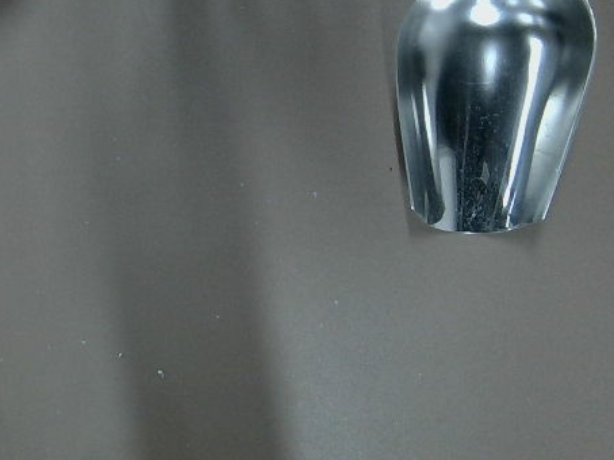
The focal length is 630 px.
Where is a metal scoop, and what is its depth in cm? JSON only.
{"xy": [490, 102], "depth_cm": 32.3}
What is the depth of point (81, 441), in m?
0.381
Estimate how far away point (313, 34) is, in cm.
36.6
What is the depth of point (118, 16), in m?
0.383
